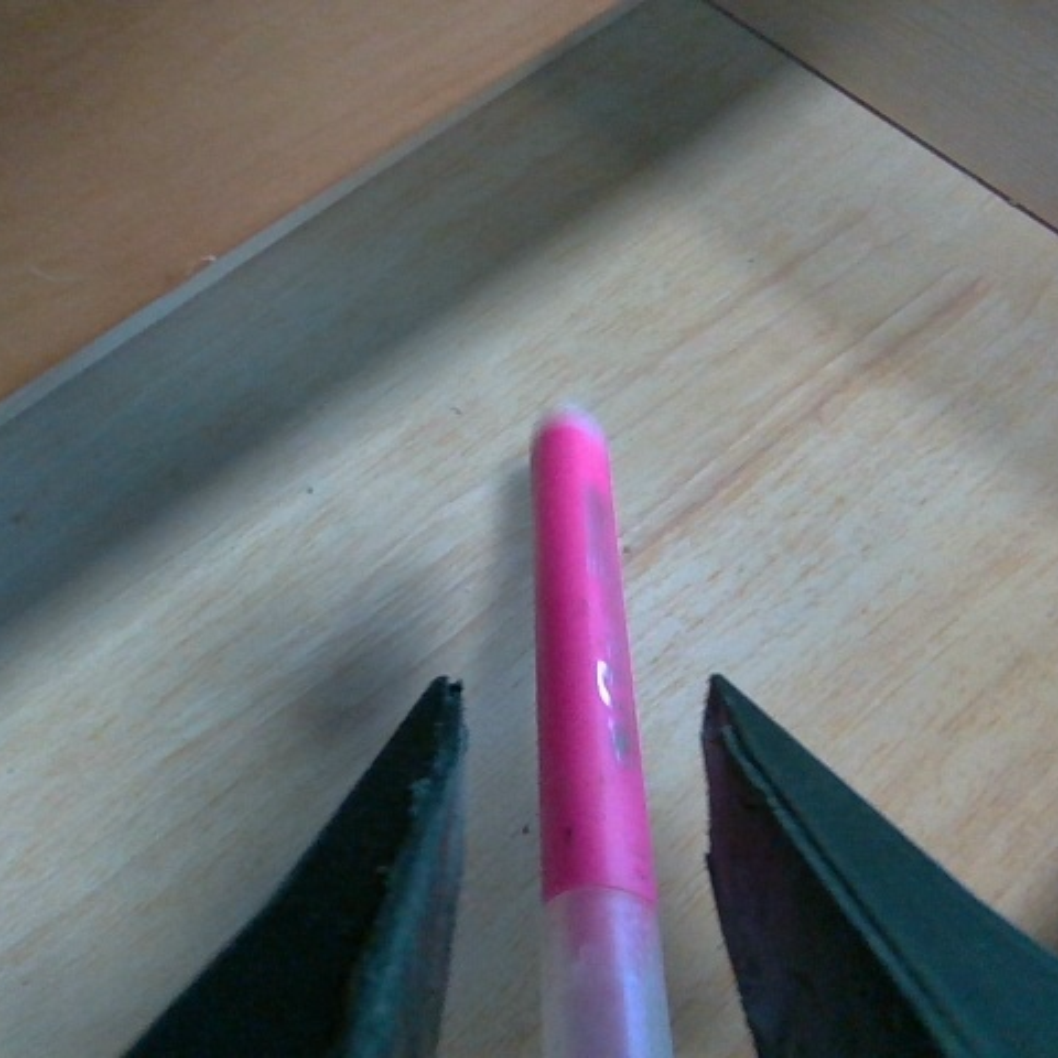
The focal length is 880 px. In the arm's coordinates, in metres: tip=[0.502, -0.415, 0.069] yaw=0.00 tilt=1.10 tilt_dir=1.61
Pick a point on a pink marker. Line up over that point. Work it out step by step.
Pink marker: pixel (587, 891)
Spot straight below the gripper: (554, 839)
Error right in the image ≈ 0.005 m
Error up in the image ≈ -0.008 m
Image right, in the arm's axes = (cos(yaw), sin(yaw)) = (cos(0.00), sin(0.00)) = (1.000, 0.000)
Image up, in the arm's axes = (-sin(yaw), cos(yaw)) = (0.000, 1.000)
Move = error right · image right + error up · image up = 0.005 · (1.000, 0.000) + (-0.008) · (0.000, 1.000) = (0.005, -0.008) m
New position = tip + move = (0.502, -0.415) + (0.005, -0.008) = (0.507, -0.423) m
Length of the move = √(0.005² + (-0.008)²) = 0.009 m
Lined up to begin with (within 0.02 m)? 0.009 < 0.02, so yes
